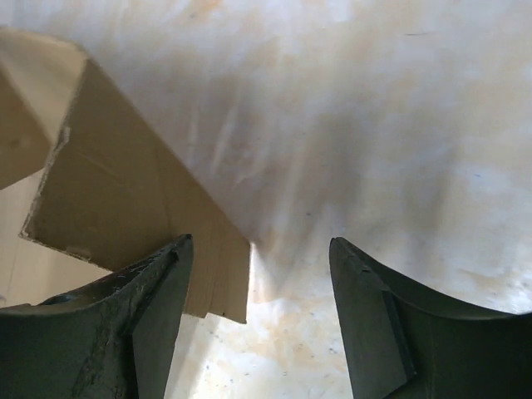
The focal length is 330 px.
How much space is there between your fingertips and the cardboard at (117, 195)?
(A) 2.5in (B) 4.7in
(A) 2.5in
